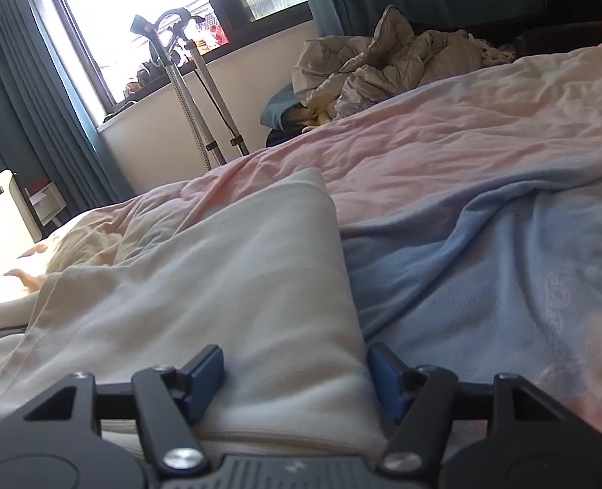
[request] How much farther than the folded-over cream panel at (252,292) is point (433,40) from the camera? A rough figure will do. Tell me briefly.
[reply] I'd say 83 centimeters.
